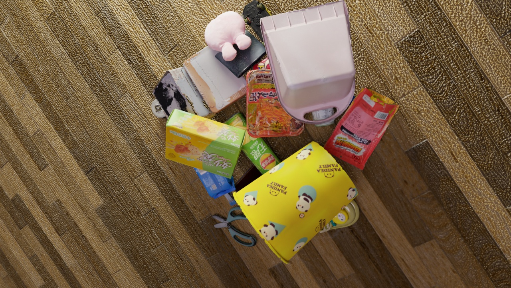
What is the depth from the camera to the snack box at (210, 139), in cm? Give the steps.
Edge pixels: (165, 130), (240, 153)
True span across the view ≈ 22.0 cm
Span in pixels = √((240 - 165)² + (153 - 130)²) = 78 px
Focal length ≈ 370 px
Distance from the camera = focal length · true span / span in pixels = 370 · 22.0 / 78 = 104.4 cm
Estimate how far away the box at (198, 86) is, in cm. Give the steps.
Edge pixels: (155, 116), (228, 69)
True span across the view ≈ 25.3 cm
Span in pixels = √((228 - 155)² + (116 - 69)²) = 87 px
Distance from the camera = focal length · true span / span in pixels = 370 · 25.3 / 87 = 107.6 cm
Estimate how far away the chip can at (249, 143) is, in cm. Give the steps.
Edge pixels: (230, 117), (272, 168)
True span across the view ≈ 19.4 cm
Span in pixels = √((272 - 230)² + (168 - 117)²) = 66 px
Distance from the camera = focal length · true span / span in pixels = 370 · 19.4 / 66 = 108.8 cm
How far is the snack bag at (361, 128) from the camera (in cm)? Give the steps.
Edge pixels: (381, 94), (342, 160)
True span across the view ≈ 20.3 cm
Span in pixels = √((381 - 342)² + (160 - 94)²) = 77 px
Distance from the camera = focal length · true span / span in pixels = 370 · 20.3 / 77 = 97.5 cm
